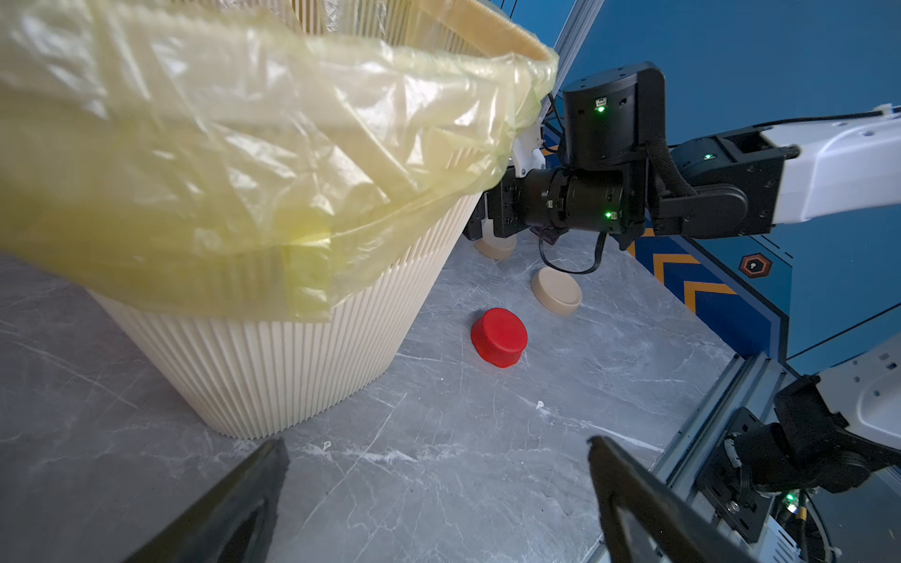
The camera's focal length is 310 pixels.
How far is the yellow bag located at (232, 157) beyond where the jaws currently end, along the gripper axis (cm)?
about 0.6 centimetres
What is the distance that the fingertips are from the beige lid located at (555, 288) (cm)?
about 44.3 centimetres
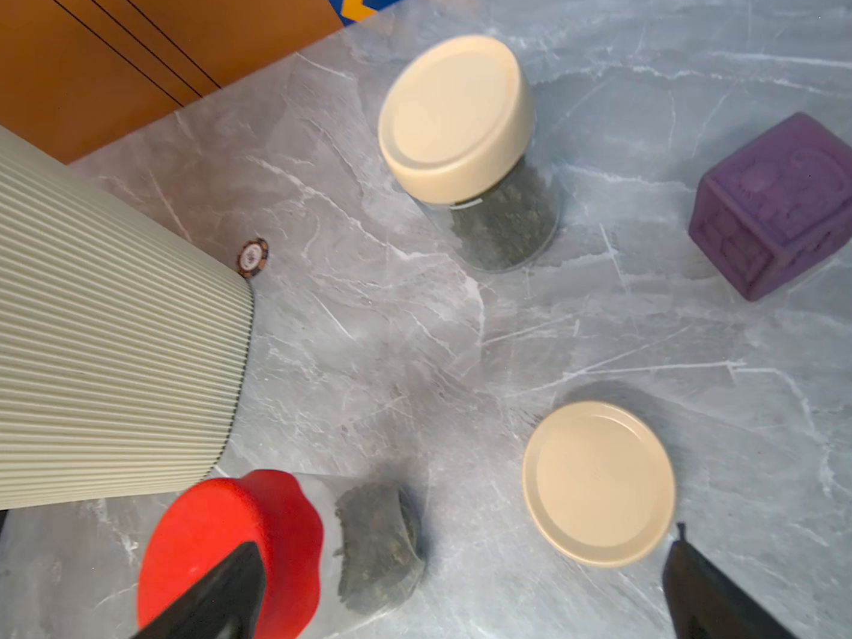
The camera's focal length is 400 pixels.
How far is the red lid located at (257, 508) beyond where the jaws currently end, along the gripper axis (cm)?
about 4.9 centimetres
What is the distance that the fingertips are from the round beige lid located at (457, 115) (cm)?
about 18.8 centimetres
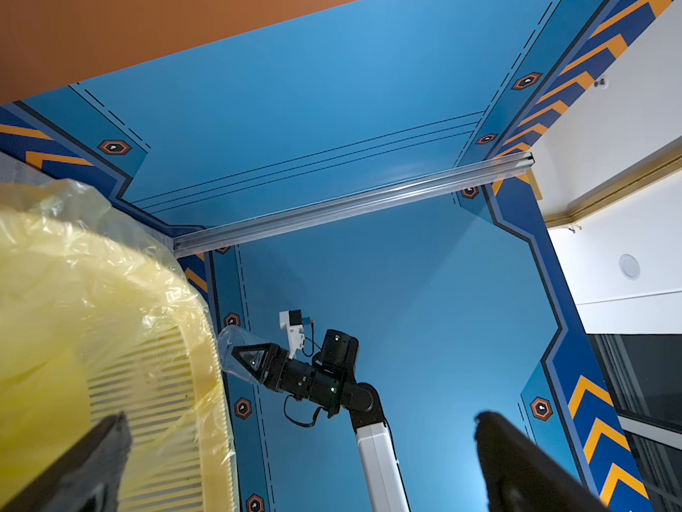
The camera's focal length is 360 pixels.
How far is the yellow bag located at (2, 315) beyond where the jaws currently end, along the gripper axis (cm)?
about 7.1 centimetres
